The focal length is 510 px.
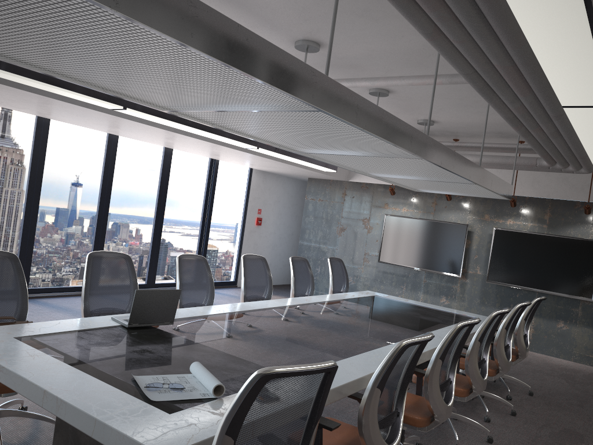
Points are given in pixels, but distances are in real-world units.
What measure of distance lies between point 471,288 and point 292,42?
19.4 feet

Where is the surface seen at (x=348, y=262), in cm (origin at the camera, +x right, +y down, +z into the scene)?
(107, 81, 1047)

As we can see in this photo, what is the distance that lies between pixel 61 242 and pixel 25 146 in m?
1.50

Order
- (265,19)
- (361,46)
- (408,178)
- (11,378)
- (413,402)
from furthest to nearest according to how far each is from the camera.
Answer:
1. (408,178)
2. (361,46)
3. (265,19)
4. (413,402)
5. (11,378)

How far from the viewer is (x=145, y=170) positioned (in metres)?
8.77

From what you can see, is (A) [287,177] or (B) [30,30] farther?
(A) [287,177]

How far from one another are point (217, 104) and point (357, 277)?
7532mm

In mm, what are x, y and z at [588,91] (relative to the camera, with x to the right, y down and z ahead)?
(1363, -613, 2401)

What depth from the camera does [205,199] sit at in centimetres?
1001

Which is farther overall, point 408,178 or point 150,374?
point 408,178

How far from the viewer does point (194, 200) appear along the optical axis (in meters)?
9.79

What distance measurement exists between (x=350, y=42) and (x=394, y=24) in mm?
631

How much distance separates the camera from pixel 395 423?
2.87m

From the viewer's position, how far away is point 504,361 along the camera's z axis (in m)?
4.99

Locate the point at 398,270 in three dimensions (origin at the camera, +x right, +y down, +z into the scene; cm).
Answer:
(196, 93, 985)

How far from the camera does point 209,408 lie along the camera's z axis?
2.37m

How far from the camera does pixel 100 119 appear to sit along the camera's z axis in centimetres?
642

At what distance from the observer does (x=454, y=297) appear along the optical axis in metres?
9.22

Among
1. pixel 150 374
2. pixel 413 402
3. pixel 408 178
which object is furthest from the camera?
pixel 408 178

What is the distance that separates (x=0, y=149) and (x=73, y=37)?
5.48 m

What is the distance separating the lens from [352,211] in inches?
414

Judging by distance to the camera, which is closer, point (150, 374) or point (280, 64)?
point (280, 64)

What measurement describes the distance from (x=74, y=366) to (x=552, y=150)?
5.30m
